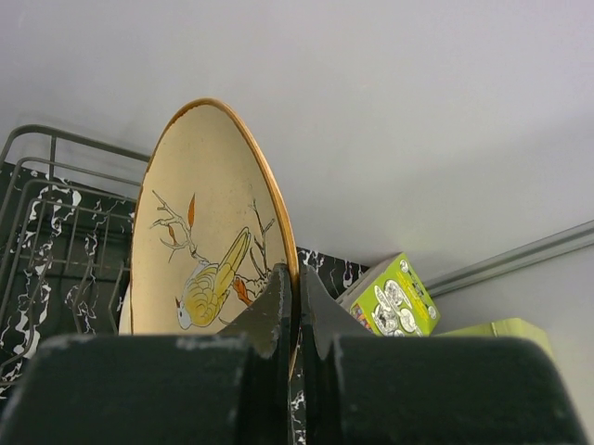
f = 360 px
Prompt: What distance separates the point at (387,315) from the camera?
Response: Around 0.534 m

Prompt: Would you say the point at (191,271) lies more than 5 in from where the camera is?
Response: Yes

